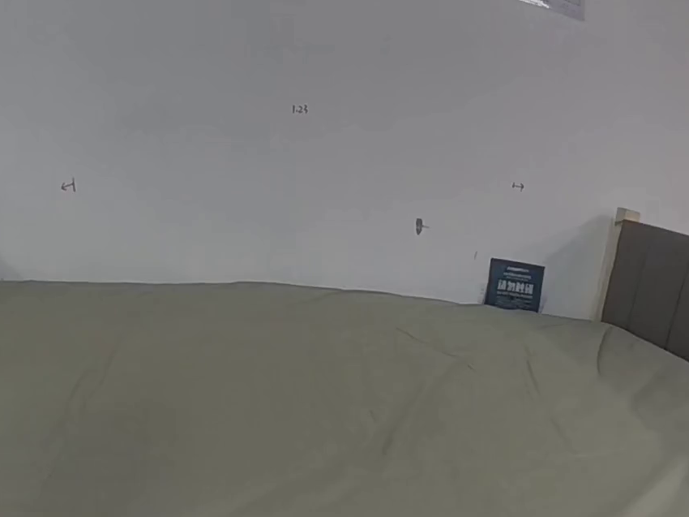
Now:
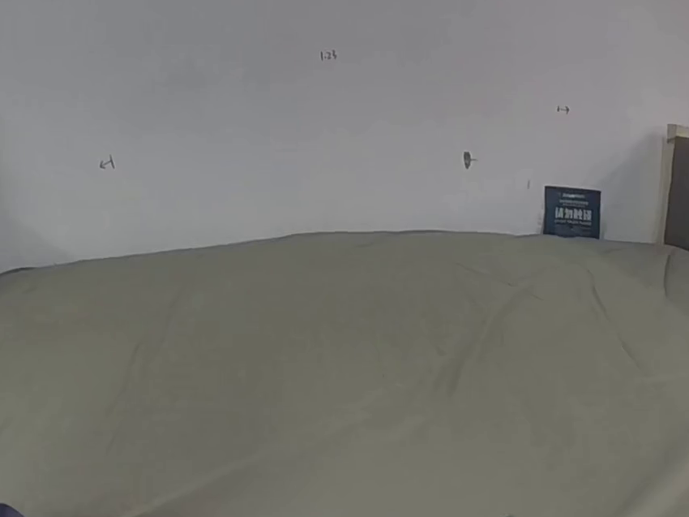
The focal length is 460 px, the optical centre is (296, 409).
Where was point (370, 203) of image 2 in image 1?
[320, 258]
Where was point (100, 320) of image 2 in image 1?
[43, 348]
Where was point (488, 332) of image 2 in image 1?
[423, 400]
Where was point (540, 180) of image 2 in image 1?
[487, 252]
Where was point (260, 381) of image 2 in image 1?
[198, 431]
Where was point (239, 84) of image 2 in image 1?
[209, 126]
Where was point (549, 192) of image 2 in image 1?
[495, 264]
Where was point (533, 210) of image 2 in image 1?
[477, 280]
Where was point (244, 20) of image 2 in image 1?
[225, 62]
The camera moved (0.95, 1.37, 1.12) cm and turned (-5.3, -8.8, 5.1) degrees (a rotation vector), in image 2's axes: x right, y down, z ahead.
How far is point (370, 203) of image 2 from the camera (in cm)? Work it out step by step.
In image 1: (320, 258)
Lens distortion: too large to triangulate
Depth: about 111.6 cm
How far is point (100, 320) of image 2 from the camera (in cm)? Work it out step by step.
In image 1: (43, 348)
Lens distortion: too large to triangulate
Depth: about 70.7 cm
